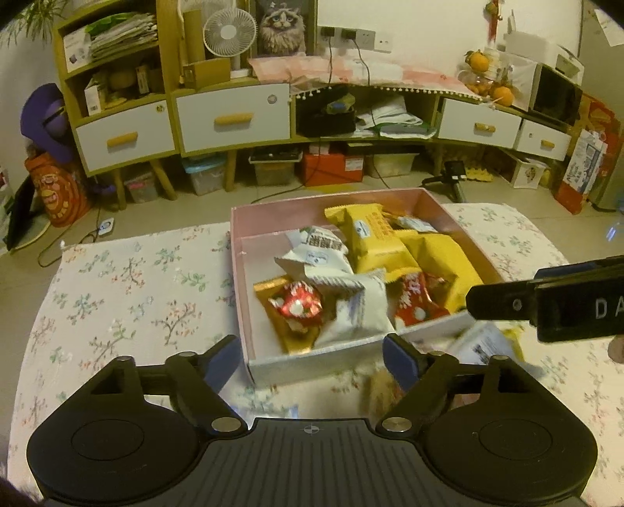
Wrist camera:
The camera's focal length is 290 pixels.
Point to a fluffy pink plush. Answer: I can't answer that: there isn't a fluffy pink plush in the photo.
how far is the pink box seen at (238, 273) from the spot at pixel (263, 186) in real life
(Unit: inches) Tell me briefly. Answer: approx 34.6 inches
